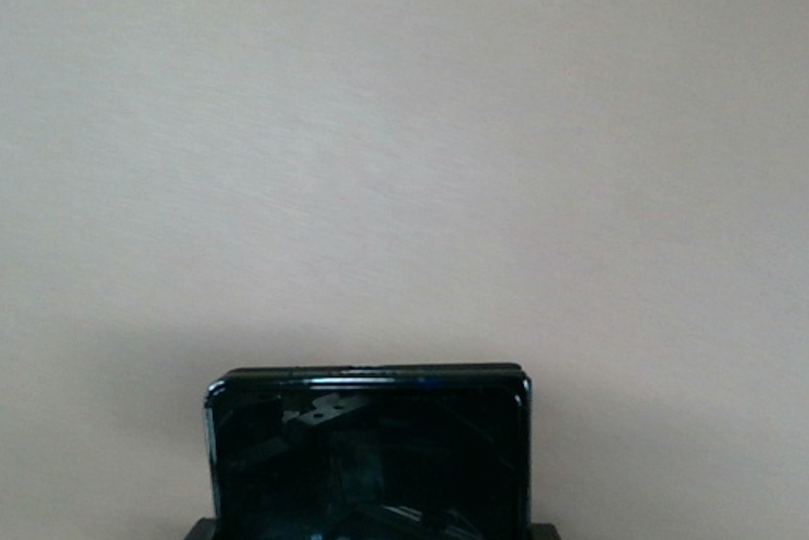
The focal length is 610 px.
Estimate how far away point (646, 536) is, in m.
0.206
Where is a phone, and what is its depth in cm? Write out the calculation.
Location: (370, 487)
Edges: (221, 524), (528, 524)
Size in the image = 528 - 221 = 307 px
Actual size ≈ 6.8 cm
Depth = focal length * actual size / size in the image = 610 * 6.8 / 307 = 13.5 cm
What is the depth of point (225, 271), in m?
0.194
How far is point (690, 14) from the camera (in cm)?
19.7
